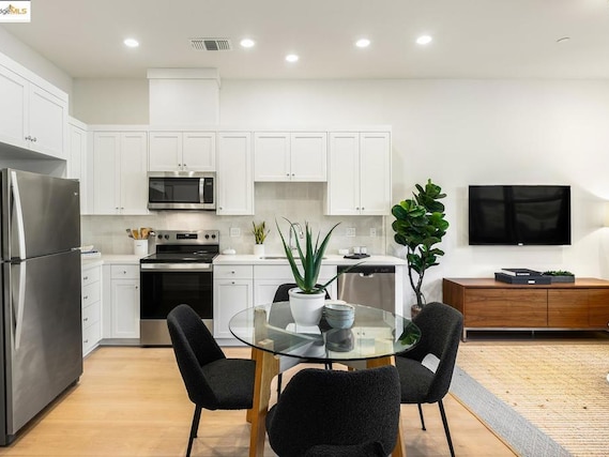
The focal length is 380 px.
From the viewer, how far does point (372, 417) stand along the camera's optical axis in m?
1.39

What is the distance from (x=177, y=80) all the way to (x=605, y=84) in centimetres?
507

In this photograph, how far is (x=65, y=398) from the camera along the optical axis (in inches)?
114

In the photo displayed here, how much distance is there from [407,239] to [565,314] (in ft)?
6.09

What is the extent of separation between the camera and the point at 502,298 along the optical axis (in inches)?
162

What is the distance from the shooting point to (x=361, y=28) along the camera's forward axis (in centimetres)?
339

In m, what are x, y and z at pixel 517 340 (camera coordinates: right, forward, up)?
(2.35, 4.23, -1.24)

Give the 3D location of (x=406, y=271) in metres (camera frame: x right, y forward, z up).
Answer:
(1.24, 4.68, -0.52)

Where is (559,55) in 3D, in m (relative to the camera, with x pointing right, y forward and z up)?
(2.63, 3.96, 1.79)

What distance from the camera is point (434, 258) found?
13.7 feet

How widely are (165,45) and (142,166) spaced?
1264mm

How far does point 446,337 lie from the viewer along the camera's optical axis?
2126 millimetres

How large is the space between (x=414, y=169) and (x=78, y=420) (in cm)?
404

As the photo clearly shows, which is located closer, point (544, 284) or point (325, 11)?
point (325, 11)

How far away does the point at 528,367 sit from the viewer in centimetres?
347

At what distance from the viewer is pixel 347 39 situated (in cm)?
359

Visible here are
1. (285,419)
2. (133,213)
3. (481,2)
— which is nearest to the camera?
(285,419)

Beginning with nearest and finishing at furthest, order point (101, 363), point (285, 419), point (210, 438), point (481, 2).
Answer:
point (285, 419)
point (210, 438)
point (481, 2)
point (101, 363)

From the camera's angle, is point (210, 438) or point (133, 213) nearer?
point (210, 438)

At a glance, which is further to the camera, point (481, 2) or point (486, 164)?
point (486, 164)

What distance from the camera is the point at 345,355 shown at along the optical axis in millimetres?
1625

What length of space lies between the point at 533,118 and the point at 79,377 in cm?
548

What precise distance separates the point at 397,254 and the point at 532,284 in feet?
4.76
